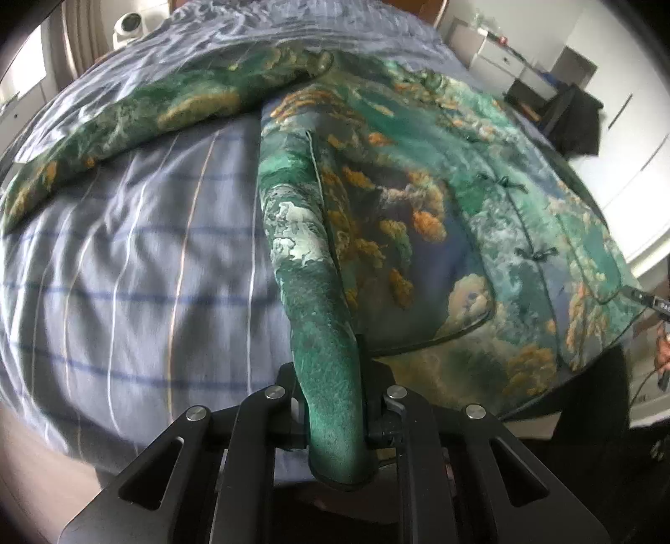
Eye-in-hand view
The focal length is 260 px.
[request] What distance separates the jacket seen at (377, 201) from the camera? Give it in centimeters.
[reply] I'd say 18.8cm.
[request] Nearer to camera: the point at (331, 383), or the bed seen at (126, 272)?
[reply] The point at (331, 383).
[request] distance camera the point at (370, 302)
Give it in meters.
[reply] Roughly 0.149m.
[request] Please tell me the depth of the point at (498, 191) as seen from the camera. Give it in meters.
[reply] Looks like 0.245m.
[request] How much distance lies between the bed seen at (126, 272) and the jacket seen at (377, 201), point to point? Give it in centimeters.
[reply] Somewhere around 19.5cm.
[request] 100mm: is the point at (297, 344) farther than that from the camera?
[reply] no
